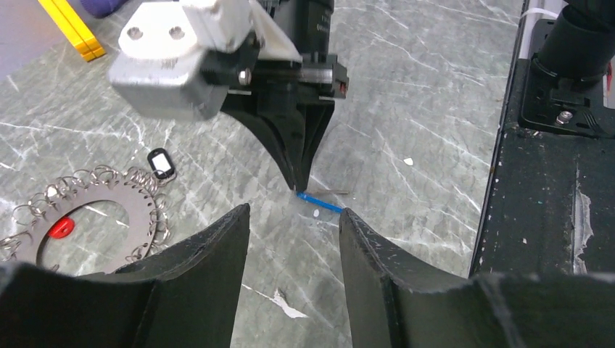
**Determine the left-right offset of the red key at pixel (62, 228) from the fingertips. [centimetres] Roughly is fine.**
24 centimetres to the left.

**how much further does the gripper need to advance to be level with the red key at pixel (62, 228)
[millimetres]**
Approx. 72 millimetres.

